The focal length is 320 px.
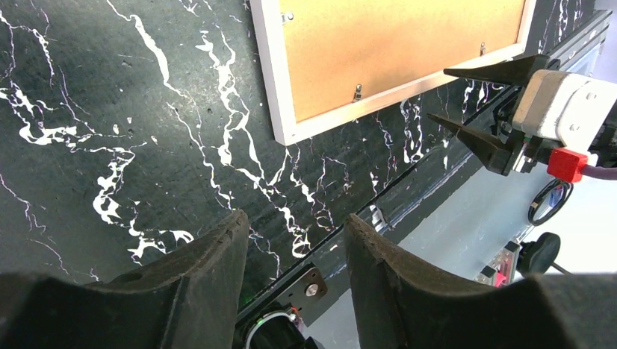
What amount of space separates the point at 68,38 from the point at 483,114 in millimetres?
565

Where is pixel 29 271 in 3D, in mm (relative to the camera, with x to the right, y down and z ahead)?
(-214, 74, 238)

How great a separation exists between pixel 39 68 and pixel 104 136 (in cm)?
5.6

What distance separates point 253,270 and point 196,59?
23.9 centimetres

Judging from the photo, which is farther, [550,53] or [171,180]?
[550,53]

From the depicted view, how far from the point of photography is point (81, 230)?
249 mm

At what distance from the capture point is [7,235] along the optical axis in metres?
0.221

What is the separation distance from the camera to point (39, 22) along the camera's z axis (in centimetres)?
19.1

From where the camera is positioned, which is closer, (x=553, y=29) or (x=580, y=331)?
(x=580, y=331)

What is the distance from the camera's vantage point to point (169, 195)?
11.08 inches

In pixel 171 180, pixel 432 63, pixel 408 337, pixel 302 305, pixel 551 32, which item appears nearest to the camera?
pixel 408 337

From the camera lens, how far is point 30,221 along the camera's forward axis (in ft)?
0.743

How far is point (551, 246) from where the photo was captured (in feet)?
6.426

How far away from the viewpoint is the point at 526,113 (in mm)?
218

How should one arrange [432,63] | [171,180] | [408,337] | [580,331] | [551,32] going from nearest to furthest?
[580,331] < [408,337] < [171,180] < [432,63] < [551,32]

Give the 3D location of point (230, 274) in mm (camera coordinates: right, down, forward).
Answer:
(-27, 35, 111)

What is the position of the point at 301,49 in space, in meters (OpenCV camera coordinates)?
(-0.006, -0.112, 0.291)

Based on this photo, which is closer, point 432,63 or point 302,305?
point 432,63

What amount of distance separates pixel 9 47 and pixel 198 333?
0.222m

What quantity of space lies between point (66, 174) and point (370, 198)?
0.346 metres

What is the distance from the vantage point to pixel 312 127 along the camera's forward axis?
0.322 metres

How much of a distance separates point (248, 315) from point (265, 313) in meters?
0.022

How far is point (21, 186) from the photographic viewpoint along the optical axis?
216 mm
